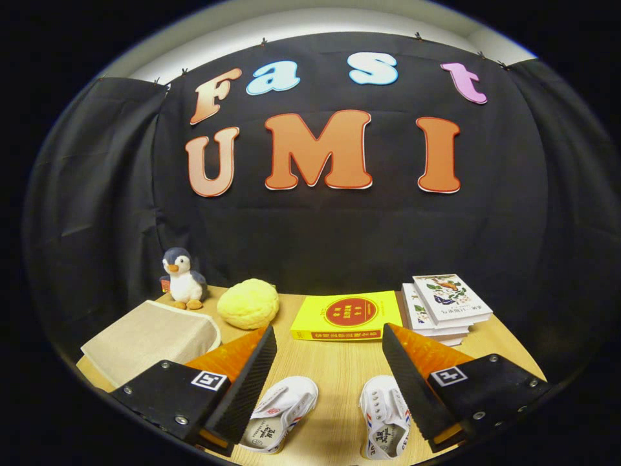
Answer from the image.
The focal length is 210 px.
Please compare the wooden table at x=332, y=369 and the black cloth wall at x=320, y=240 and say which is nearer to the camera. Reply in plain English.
Of the black cloth wall at x=320, y=240 and the wooden table at x=332, y=369, the one nearer the lens is the wooden table.
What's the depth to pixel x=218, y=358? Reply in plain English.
Pixel x=218, y=358 sits 3.6 in from the camera.
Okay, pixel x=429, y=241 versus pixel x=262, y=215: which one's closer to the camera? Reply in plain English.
Out of pixel x=429, y=241 and pixel x=262, y=215, closest to the camera is pixel x=429, y=241.
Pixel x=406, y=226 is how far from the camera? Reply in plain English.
Pixel x=406, y=226 appears at a camera distance of 25.0 in.
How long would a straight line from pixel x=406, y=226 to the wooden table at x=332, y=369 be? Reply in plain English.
distance from pixel x=406, y=226 to the wooden table at x=332, y=369 is roughly 20.6 in
